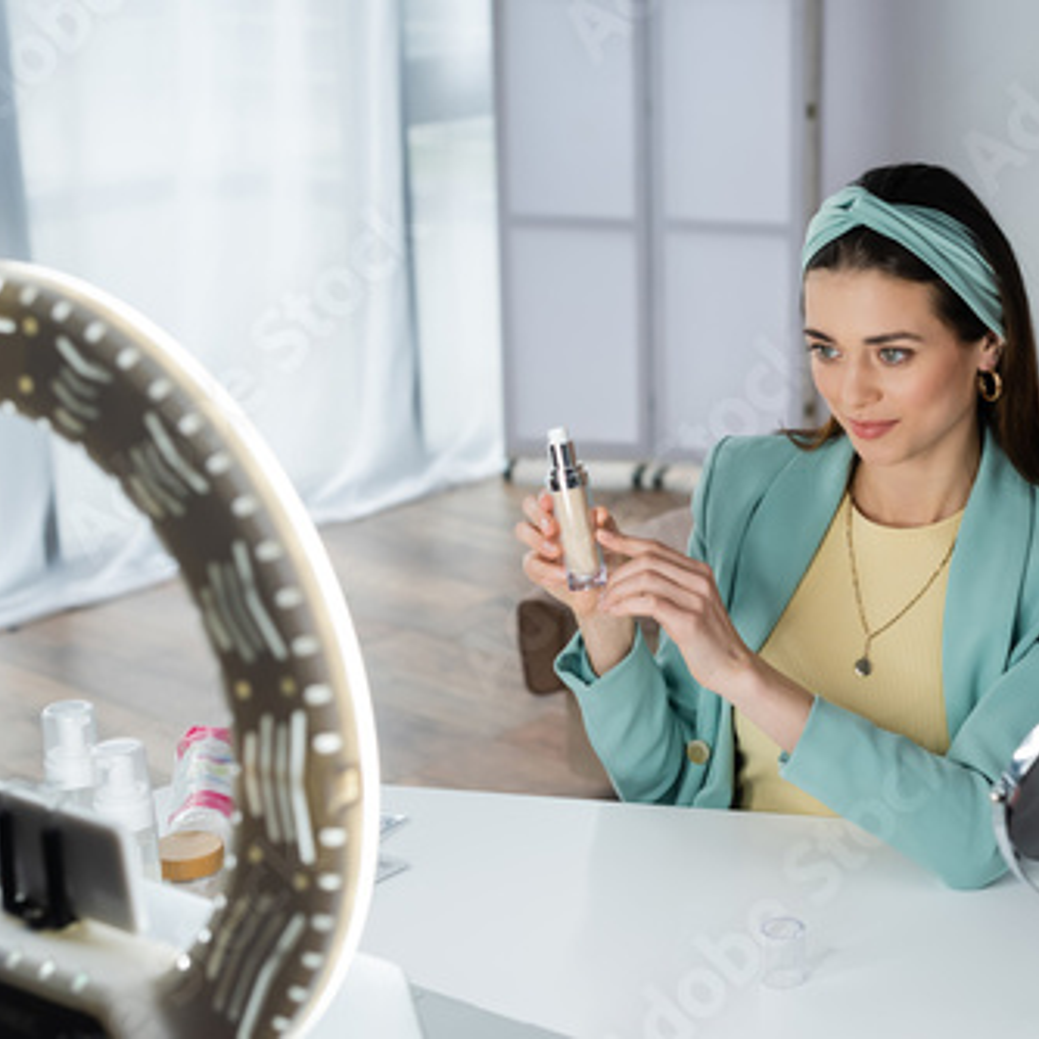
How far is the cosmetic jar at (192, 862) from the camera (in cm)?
140.8
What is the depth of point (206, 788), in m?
1.500
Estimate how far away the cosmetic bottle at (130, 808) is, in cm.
129.5
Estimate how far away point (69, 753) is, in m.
1.271
